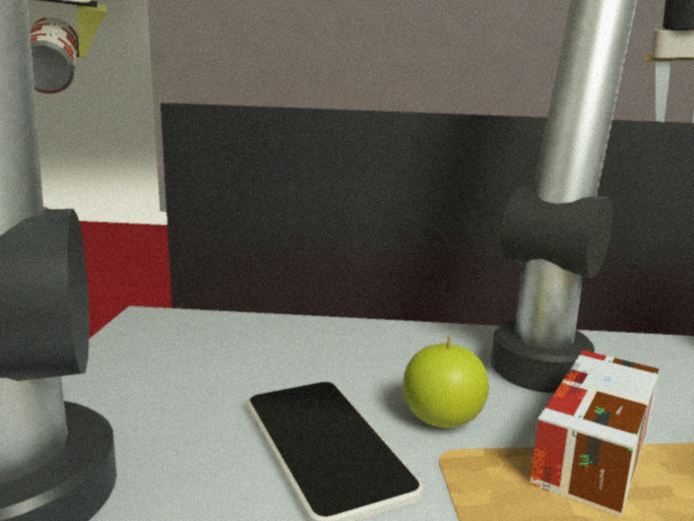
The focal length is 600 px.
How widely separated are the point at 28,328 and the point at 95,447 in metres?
0.102

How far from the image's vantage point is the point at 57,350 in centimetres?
31.5

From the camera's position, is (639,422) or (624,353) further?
(624,353)

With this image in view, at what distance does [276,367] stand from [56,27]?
0.449 m

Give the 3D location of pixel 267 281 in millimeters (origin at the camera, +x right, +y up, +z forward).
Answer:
(-109, -28, 830)

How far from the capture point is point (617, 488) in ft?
1.182

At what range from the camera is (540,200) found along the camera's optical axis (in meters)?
0.499

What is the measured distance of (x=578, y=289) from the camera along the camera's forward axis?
0.512 meters

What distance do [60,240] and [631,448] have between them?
0.338 meters

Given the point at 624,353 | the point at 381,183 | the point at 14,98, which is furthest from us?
the point at 381,183

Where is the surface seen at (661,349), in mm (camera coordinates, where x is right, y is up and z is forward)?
(320, -90, 607)

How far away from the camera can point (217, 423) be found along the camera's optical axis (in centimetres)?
45.9

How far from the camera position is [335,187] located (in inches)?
30.91

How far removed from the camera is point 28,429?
1.110 ft

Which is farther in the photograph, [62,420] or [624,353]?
[624,353]

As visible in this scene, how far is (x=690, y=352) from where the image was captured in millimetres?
601

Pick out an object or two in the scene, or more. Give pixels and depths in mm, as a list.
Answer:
- can (52, 54): 607 mm
- box (595, 431): 362 mm
- phone (332, 455): 410 mm

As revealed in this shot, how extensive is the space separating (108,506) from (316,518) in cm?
12.7
